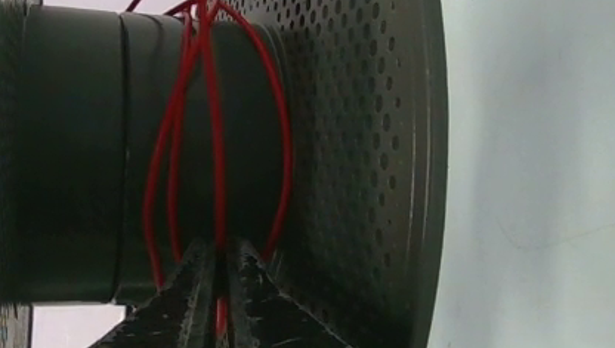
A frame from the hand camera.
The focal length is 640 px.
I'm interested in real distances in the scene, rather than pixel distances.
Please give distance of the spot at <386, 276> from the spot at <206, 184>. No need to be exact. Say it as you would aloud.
Two inches
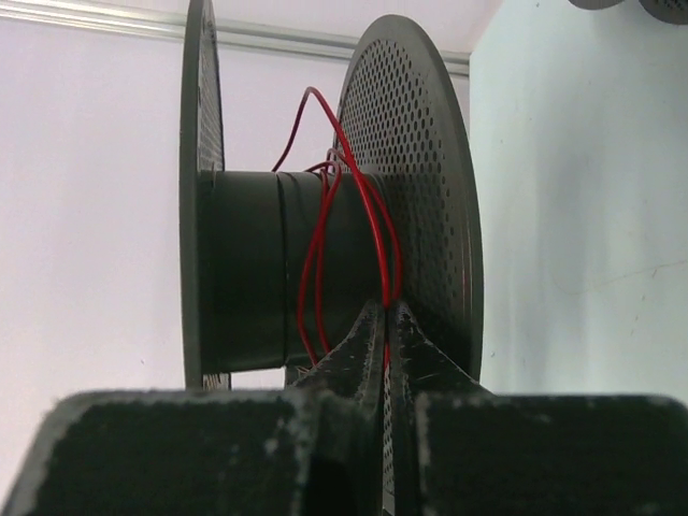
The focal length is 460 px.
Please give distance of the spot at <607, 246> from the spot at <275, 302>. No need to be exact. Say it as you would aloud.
Eleven inches
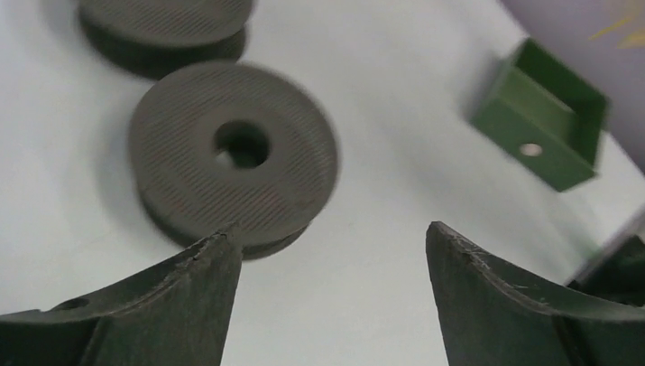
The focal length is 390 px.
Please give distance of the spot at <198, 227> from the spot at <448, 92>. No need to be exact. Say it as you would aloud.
Seventeen inches
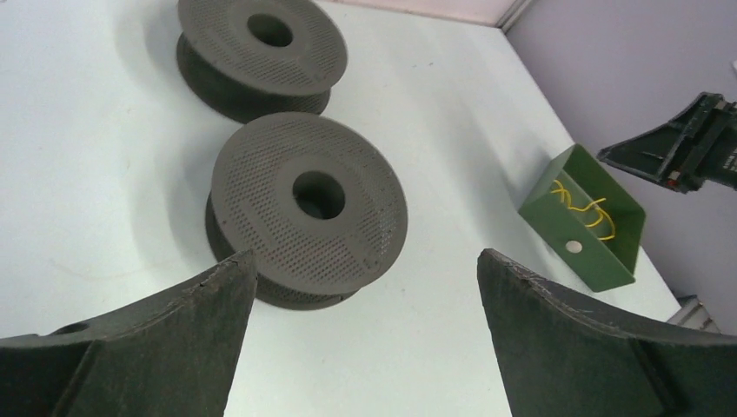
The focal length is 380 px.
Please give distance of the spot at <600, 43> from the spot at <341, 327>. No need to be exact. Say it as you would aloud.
Thirty-one inches
